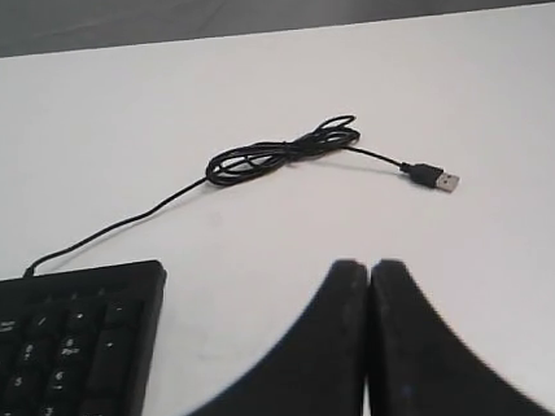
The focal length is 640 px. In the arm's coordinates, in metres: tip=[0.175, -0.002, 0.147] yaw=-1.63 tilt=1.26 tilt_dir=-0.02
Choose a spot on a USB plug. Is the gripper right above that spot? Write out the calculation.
USB plug: pixel (437, 180)
Where the gripper would land: below the picture
Error right in the picture ≈ 0.036 m
Error up in the picture ≈ 0.256 m
Picture right, in the arm's axes = (cos(yaw), sin(yaw)) = (cos(-1.63), sin(-1.63)) = (-0.059, -0.998)
Picture up, in the arm's axes = (-sin(yaw), cos(yaw)) = (0.998, -0.059)
Move = error right * picture right + error up * picture up = 0.036 * (-0.059, -0.998) + 0.256 * (0.998, -0.059) = (0.253, -0.051) m
Goal = tip + move = (0.175, -0.002) + (0.253, -0.051) = (0.428, -0.053) m
Length of the move = sqrt(0.253^2 + (-0.051)^2) = 0.258 m
Lined up (within 0.02 m)? 0.258 >= 0.02, so no
